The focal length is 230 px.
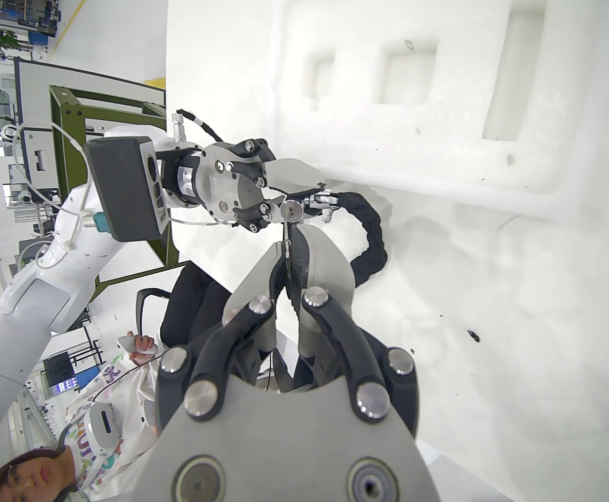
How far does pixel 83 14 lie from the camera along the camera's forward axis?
2.60 meters

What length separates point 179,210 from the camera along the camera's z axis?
580mm

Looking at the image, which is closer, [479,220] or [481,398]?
[479,220]

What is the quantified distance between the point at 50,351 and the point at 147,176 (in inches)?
254.82

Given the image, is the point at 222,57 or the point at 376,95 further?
the point at 222,57

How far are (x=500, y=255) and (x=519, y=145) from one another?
0.10 meters

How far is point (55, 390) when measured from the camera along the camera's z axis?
13.033 feet

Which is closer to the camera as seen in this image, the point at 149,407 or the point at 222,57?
the point at 222,57

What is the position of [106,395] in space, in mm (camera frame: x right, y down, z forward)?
(-638, 518, 725)

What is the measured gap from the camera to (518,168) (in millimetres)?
155

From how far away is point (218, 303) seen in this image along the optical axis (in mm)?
690

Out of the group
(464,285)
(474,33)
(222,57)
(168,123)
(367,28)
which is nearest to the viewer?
(474,33)

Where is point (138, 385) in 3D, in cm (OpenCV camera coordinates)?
(-53.0, 48.2, 73.8)

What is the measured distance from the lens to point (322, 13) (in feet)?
0.71

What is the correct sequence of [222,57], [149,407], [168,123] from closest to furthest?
[222,57] → [168,123] → [149,407]

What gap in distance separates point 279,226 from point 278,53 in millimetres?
230

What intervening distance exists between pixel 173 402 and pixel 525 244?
272 millimetres

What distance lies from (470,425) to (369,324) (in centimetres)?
16.4

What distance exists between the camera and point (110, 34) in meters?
2.12

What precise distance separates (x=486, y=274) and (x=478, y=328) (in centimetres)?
6.1

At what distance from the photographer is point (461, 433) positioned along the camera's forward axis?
0.26 meters

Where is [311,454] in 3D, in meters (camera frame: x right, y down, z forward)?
(0.004, 0.047, 0.048)

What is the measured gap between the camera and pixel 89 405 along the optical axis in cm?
69.1
